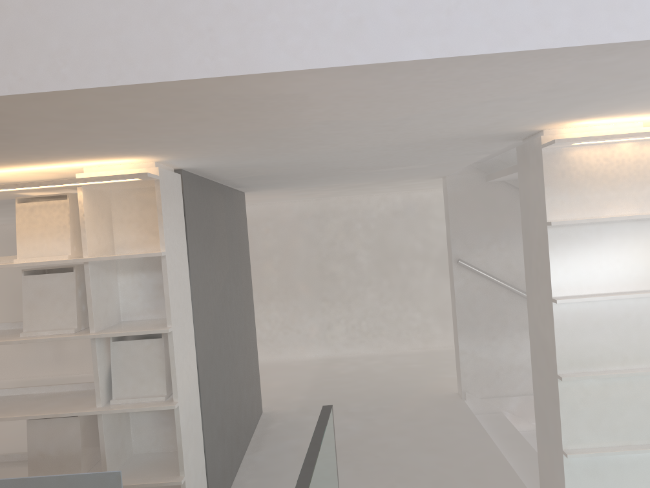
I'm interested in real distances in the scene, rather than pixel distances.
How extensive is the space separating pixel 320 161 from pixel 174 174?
0.74m

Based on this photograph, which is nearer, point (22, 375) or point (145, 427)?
point (145, 427)

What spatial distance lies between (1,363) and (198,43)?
6790 mm

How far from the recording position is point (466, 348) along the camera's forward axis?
4.67 m

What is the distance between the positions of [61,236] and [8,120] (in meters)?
1.14

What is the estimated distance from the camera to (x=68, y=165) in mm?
2424

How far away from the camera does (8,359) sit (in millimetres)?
6753

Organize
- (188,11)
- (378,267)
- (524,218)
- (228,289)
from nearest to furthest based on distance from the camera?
(188,11), (524,218), (228,289), (378,267)

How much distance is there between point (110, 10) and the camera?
1.26 m

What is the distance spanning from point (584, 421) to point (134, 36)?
2.30 metres

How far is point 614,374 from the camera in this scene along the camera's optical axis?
2.40 m

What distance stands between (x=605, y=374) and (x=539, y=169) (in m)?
0.91

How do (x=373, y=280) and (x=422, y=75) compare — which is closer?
(x=422, y=75)

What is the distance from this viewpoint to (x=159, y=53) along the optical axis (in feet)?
4.14

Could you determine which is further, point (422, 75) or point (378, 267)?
point (378, 267)

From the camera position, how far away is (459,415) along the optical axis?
429 centimetres

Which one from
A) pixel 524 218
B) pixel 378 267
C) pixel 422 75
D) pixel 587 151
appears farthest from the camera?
pixel 378 267

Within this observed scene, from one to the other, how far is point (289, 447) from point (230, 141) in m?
2.53

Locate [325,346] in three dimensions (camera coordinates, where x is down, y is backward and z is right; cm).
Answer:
(118, -665, 0)

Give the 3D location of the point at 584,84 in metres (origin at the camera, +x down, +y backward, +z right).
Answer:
(-0.45, -1.63, 0.74)

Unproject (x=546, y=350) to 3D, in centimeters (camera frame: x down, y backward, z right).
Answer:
(48, -257, 100)

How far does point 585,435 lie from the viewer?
2465 millimetres

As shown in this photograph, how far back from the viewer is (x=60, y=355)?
6.74 metres
